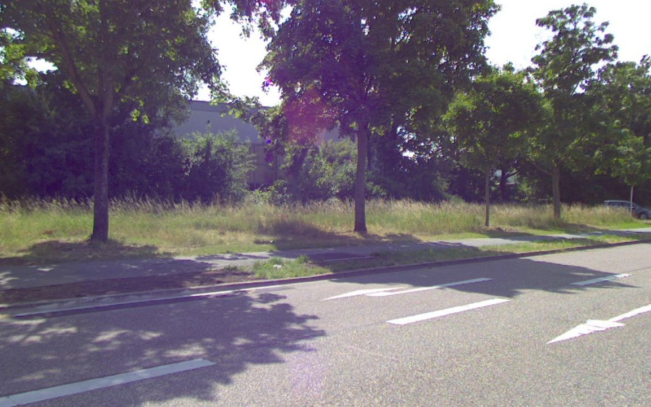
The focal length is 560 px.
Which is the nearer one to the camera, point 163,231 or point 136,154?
point 163,231

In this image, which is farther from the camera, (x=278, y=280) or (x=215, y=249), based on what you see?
(x=215, y=249)

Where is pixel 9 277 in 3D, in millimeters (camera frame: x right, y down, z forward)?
(-5448, 1230, 9166)

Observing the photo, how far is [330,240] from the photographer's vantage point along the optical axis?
18.2m

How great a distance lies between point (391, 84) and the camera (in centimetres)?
1885

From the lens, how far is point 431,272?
42.3 ft

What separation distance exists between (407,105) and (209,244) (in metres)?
7.19

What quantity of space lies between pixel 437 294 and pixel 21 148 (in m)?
23.5

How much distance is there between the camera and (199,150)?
35.3 m

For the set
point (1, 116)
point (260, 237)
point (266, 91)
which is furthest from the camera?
point (1, 116)

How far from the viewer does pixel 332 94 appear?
23.1 m

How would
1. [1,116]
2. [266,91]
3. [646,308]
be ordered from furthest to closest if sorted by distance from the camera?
[1,116]
[266,91]
[646,308]

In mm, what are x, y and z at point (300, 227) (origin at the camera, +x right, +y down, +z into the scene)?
(-963, 837, 20551)

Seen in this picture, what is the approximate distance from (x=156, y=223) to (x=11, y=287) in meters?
9.89

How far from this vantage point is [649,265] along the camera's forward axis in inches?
616

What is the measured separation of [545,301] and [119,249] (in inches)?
376

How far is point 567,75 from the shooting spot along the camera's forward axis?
3667cm

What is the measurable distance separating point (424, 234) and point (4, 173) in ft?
64.8

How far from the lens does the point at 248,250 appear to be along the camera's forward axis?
14.7 meters

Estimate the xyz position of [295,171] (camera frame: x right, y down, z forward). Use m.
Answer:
(-2.28, -2.27, 41.68)

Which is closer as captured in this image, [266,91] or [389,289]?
[389,289]

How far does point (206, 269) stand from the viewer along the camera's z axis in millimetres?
11075

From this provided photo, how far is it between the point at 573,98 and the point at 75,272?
33.7m
